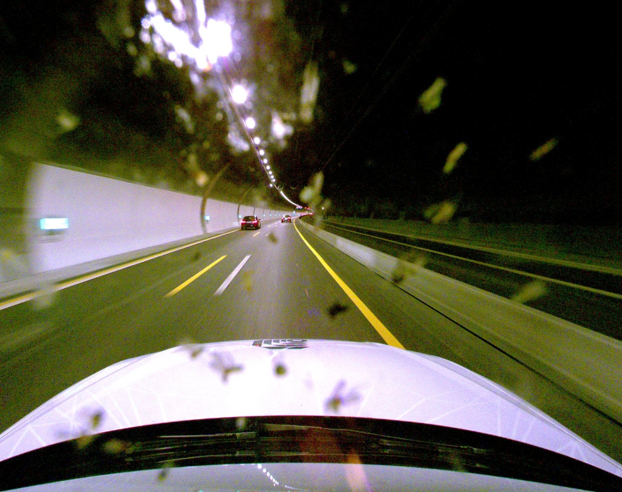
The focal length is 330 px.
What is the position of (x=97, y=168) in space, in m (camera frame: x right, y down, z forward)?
(-7.62, -2.69, 10.93)

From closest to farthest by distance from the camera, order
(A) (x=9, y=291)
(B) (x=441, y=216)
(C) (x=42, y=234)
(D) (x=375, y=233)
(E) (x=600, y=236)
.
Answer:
(A) (x=9, y=291) → (C) (x=42, y=234) → (E) (x=600, y=236) → (B) (x=441, y=216) → (D) (x=375, y=233)

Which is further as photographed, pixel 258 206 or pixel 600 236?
pixel 258 206

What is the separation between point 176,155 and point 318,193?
6368 centimetres

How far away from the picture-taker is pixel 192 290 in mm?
6699

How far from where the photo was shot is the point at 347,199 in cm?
5233

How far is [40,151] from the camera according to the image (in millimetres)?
8143

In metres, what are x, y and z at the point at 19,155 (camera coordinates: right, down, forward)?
(-7.34, -2.22, 7.47)

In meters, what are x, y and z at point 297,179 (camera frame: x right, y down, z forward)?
(-2.61, -11.80, 59.26)

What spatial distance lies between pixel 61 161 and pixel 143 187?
6.13m

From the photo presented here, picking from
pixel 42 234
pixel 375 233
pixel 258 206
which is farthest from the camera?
pixel 258 206

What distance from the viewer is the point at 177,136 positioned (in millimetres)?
15234

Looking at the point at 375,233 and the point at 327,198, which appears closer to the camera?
the point at 375,233

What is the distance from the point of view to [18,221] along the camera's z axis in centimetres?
793

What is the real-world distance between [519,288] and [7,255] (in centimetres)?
1154

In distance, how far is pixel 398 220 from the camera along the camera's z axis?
1167 inches

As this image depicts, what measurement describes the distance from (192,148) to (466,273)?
15325mm

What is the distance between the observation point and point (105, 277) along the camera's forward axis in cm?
792

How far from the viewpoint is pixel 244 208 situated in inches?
2105

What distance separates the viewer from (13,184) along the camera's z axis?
25.0 ft

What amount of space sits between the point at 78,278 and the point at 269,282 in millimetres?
4790

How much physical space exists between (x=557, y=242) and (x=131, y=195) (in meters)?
16.9
